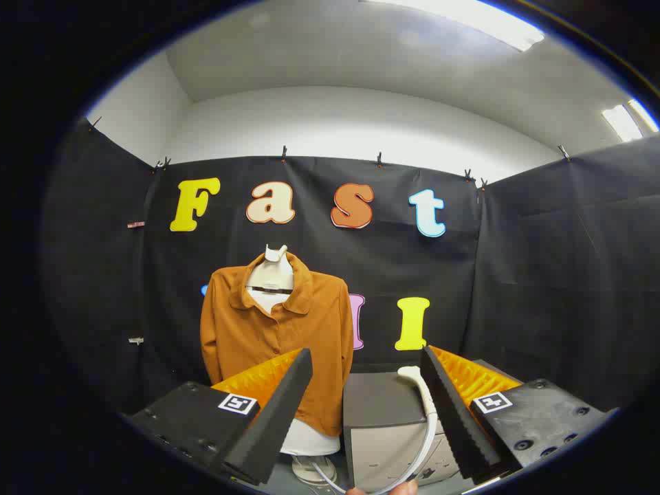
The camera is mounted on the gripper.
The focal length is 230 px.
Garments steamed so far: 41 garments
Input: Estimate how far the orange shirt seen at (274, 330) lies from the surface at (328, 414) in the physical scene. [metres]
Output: roughly 0.324m
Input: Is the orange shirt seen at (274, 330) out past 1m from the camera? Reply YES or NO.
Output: NO
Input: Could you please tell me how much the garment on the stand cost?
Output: I'm sorry, but the photo doesn't show what the garment cost.
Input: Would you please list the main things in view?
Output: Brown-orange shirt, dress form, colourful letters, black curtains, gripper jaws, grey cabinet, white hose, ceiling lights
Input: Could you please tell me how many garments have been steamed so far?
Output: So far, 41 garments have been steamed.
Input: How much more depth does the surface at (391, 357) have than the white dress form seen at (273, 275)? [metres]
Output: roughly 0.329m
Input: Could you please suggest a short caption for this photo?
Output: Gripper facing a shirt on a dress form
